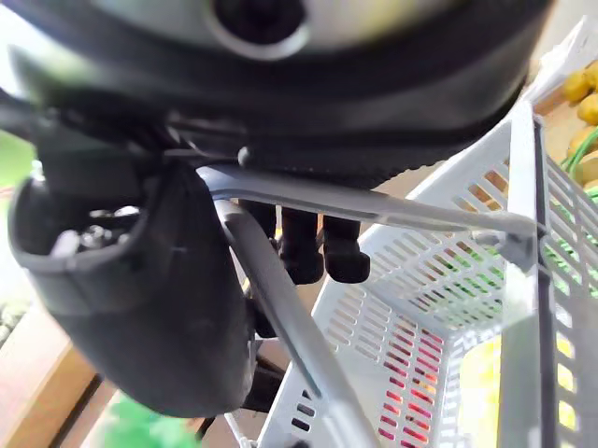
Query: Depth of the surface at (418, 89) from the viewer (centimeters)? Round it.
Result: 5 cm
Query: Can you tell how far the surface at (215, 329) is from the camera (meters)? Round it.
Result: 0.07 m
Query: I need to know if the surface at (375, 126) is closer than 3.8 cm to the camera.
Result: no
